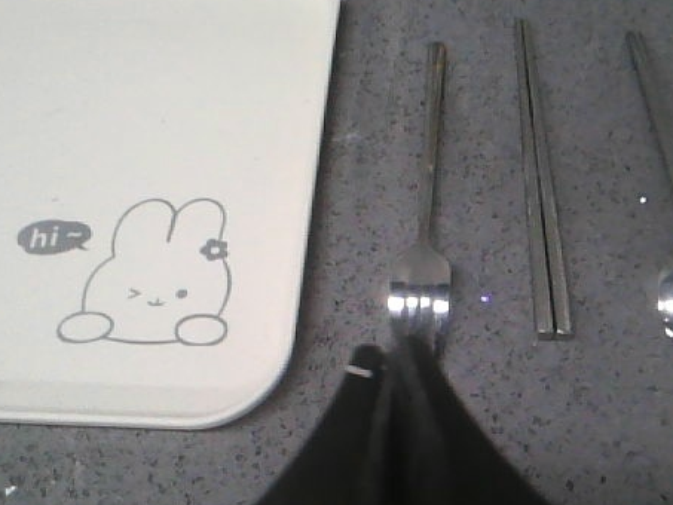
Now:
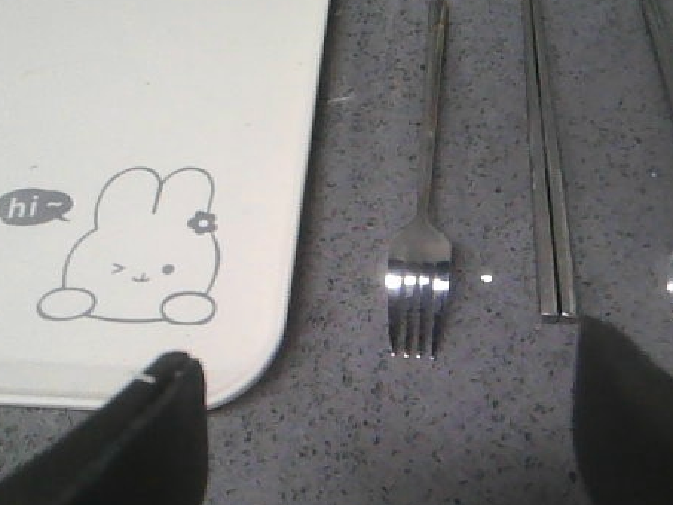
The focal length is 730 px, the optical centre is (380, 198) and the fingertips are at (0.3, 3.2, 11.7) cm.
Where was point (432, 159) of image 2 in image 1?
[431, 189]
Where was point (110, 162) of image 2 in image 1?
[127, 195]
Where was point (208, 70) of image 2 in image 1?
[220, 109]
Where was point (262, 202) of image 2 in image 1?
[271, 230]
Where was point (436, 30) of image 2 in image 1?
[434, 70]
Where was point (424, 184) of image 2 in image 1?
[424, 213]
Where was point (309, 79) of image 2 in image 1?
[315, 116]
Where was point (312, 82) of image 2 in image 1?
[318, 119]
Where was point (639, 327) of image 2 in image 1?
[631, 343]
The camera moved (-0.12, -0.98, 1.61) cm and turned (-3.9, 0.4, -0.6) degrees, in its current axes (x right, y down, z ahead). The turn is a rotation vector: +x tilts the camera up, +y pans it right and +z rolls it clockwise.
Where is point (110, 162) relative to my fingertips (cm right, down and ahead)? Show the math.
In image 1: (127, 195)
Lens distortion: small
Without the rotation = (127, 195) rotated by (3.9, -0.4, 0.6) degrees = (121, 142)
Shift in y = 142 - 162 = -20 px
Pixels from centre = 142 - 198 = -56 px
Depth = (focal length · move down - pixels from centre · move ahead) / shift = (730 · (-0.98) - (-56) · 1.61) / (-20) = (-715.4 - (-90.16)) / (-20) = -625.24 / (-20) = 31.3 cm
Right of the camera = (x - centre x) · depth / focal length = (110 - 380) · 31.3 / 730 = -11.6 cm
Down from the camera = (y - centre y) · depth / focal length = (162 - 198) · 31.3 / 730 = -1.5 cm
Offset = (right, down, depth) - fingertips = (-11.6, -1.5, 31.3) - (0.3, 3.2, 11.7) = (-11.9, -4.7, 19.6) cm
Would closing now pinch that exact spot? no
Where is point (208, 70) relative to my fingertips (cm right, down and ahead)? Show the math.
In image 1: (220, 109)
Lens distortion: small
Without the rotation = (220, 109) rotated by (3.9, -0.4, 0.6) degrees = (214, 56)
Shift in y = 56 - 70 = -14 px
Pixels from centre = 56 - 198 = -142 px
Depth = (focal length · move down - pixels from centre · move ahead) / shift = (730 · (-0.98) - (-142) · 1.61) / (-14) = (-715.4 - (-228.62)) / (-14) = -486.78 / (-14) = 34.8 cm
Right of the camera = (x - centre x) · depth / focal length = (208 - 380) · 34.8 / 730 = -8.2 cm
Down from the camera = (y - centre y) · depth / focal length = (70 - 198) · 34.8 / 730 = -6.1 cm
Offset = (right, down, depth) - fingertips = (-8.2, -6.1, 34.8) - (0.3, 3.2, 11.7) = (-8.5, -9.3, 23.1) cm
Would closing now pinch that exact spot? no
